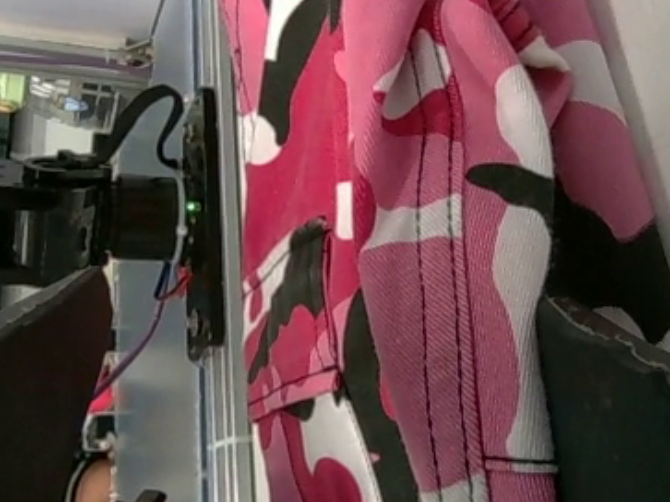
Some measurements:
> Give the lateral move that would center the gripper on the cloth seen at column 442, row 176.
right 2.8 cm
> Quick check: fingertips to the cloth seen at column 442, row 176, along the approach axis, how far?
1.8 cm
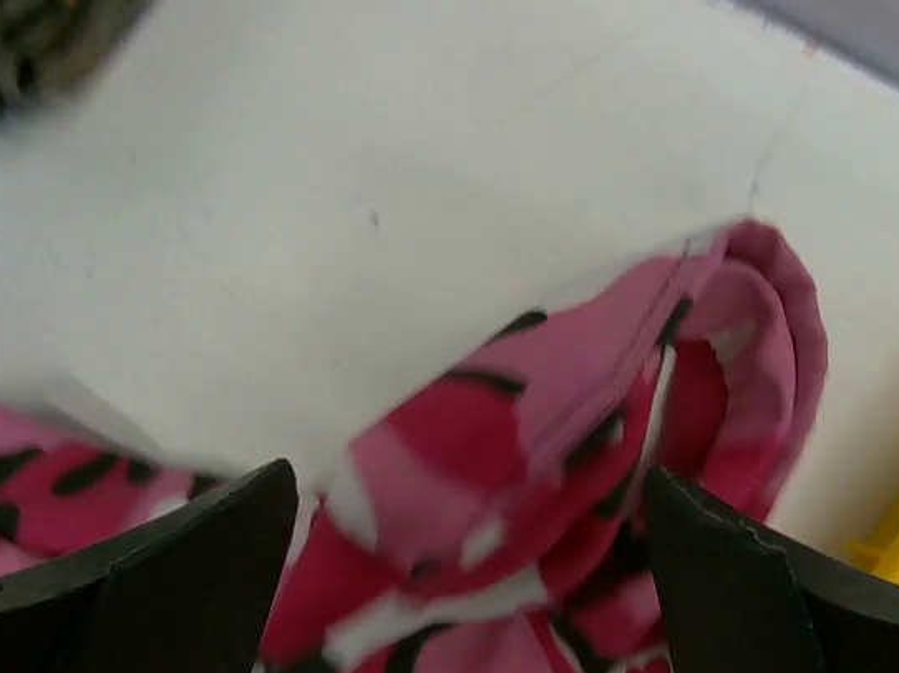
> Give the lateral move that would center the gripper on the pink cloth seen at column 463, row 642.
left 0.7 cm
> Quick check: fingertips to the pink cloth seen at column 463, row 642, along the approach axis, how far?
1.3 cm
